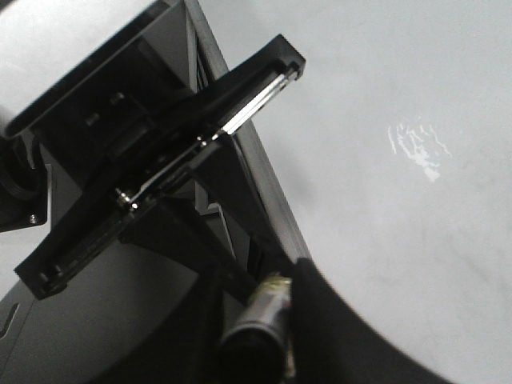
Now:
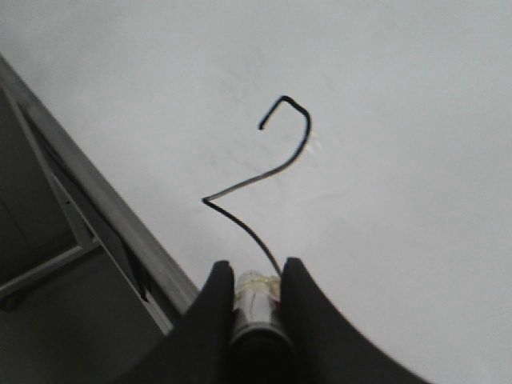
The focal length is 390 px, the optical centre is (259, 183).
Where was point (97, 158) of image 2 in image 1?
[282, 176]
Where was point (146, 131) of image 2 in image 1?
[345, 169]
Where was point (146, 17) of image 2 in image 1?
[382, 50]
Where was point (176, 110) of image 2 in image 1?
[390, 160]
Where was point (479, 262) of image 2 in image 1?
out of view
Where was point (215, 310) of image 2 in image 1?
on the gripper
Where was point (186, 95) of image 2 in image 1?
[408, 149]
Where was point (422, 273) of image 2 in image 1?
out of view
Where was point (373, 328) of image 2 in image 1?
out of view
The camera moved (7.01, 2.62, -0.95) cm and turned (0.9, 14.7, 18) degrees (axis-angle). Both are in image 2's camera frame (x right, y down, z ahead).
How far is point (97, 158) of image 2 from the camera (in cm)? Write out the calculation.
In image 1: (282, 176)
Lens distortion: small
With the camera's turn undone = (282, 176) rotated by (-0.9, -14.7, -18) degrees = (180, 191)
Disparity in x = 180 - 97 = 83 px
Pixels from centre = 180 - 259 = -79 px
Depth = (focal length * move right - pixels from centre * move ahead) / disparity = (390 * 7.01 - (-79) * (-0.95)) / 83 = (2733.9 - 75.05) / 83 = 2658.85 / 83 = 32.0 cm
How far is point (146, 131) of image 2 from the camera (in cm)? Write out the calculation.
In image 1: (345, 169)
Lens distortion: small
With the camera's turn undone = (345, 169) rotated by (-0.9, -14.7, -18) degrees = (238, 165)
Disparity in x = 238 - 146 = 92 px
Pixels from centre = 238 - 259 = -21 px
Depth = (focal length * move right - pixels from centre * move ahead) / disparity = (390 * 7.01 - (-21) * (-0.95)) / 92 = (2733.9 - 19.95) / 92 = 2713.95 / 92 = 29.5 cm
